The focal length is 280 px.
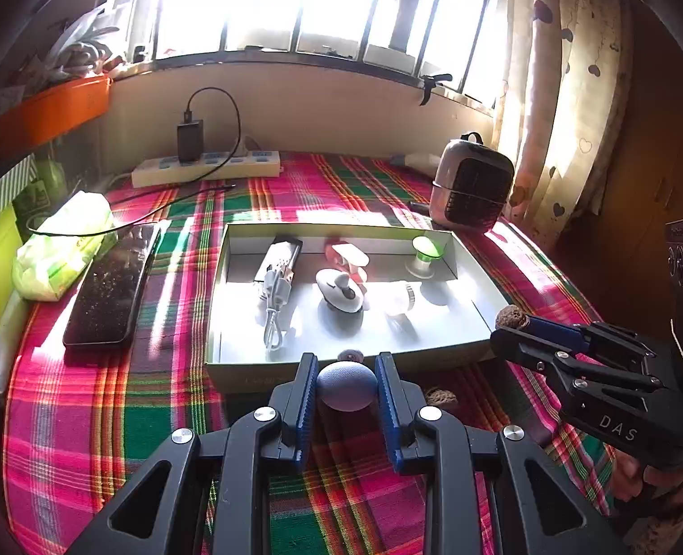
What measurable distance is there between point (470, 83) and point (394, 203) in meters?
0.493

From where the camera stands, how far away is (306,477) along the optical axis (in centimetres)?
12.6

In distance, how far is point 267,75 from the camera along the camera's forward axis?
41.3 cm

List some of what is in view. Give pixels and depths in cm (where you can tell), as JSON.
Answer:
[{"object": "white round lid", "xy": [340, 293], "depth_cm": 21.3}, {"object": "white cable", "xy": [272, 318]}, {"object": "blue-grey ball", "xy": [346, 386], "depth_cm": 10.4}, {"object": "black remote", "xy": [279, 259], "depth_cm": 22.6}, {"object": "brown walnut", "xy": [510, 316], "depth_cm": 14.7}, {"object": "open grey box", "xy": [239, 377], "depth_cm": 14.3}]

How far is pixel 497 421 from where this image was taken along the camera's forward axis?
167 millimetres

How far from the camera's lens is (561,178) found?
666mm

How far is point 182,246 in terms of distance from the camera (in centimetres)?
25.3

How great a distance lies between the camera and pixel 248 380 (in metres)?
0.148

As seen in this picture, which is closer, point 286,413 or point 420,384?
point 286,413

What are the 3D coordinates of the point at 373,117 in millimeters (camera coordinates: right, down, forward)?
(69, -352, 531)

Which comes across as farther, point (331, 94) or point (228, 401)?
point (331, 94)

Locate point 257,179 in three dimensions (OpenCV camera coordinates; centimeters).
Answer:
(-13.2, -15.3, 40.0)

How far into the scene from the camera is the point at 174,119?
0.397m

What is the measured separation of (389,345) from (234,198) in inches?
10.96

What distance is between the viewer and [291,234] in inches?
10.12

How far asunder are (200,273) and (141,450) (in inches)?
6.40

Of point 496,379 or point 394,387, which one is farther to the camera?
point 496,379

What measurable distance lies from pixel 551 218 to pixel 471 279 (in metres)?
0.808
